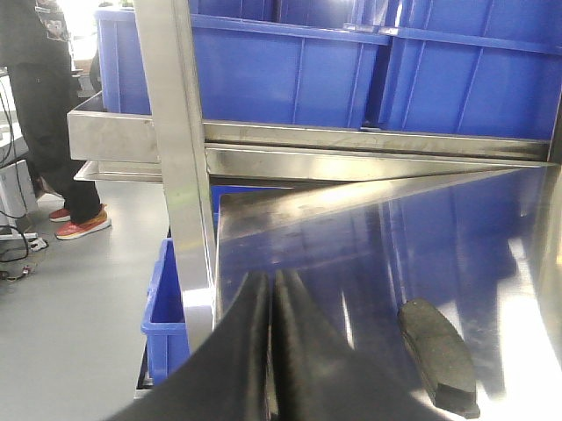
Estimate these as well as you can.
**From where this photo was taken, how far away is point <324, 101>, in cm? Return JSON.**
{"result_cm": 75.2}

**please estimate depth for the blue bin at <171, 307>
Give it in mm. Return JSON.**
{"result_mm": 952}

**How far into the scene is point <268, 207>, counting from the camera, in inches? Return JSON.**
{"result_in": 23.0}

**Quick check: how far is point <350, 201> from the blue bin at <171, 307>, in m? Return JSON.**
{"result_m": 0.542}

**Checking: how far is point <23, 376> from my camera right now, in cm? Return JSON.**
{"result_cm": 140.3}

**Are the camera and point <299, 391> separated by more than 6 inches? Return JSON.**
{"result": false}

